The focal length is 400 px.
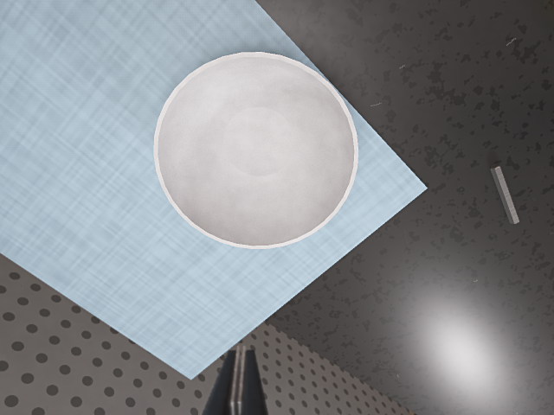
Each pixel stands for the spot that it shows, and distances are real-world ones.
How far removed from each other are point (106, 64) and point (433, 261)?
0.343 metres

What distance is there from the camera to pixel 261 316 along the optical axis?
1.383ft

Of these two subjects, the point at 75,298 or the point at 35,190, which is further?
the point at 75,298

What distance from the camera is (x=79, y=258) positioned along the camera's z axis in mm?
392

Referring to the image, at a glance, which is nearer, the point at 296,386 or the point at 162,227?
the point at 162,227

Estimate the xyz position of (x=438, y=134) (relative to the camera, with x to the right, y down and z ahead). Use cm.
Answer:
(13.8, -6.2, 34.2)

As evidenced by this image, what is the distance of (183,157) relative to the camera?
0.323 metres

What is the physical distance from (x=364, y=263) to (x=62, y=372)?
1.696ft

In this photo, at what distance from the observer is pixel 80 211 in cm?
37.1

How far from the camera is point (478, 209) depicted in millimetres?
372

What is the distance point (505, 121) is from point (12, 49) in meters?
0.403

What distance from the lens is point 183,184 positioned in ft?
1.061

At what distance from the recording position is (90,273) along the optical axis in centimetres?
40.0

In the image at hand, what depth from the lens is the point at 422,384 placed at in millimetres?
464

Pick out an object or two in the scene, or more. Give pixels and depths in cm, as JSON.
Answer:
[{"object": "bowl", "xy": [255, 150], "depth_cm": 34.3}]

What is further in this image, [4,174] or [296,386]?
[296,386]

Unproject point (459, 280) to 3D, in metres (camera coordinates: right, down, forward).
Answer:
(0.184, 0.074, 0.404)

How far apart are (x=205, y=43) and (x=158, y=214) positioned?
15.7 cm
